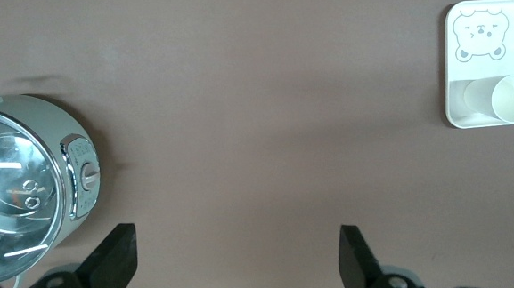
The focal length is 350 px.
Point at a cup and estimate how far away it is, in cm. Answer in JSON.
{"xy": [507, 98], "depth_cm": 53.6}
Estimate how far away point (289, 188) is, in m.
0.61
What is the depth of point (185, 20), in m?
0.56
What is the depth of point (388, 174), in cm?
62.0
